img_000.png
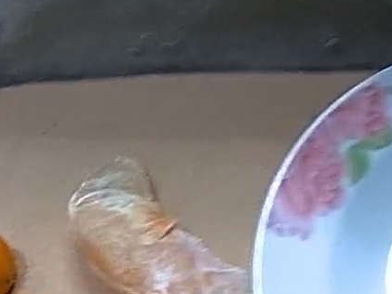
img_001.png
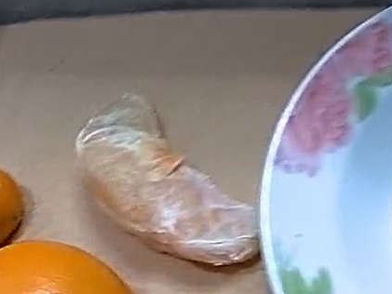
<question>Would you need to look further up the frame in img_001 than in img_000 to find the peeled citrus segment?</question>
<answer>yes</answer>
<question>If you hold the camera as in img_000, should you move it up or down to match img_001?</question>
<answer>down</answer>
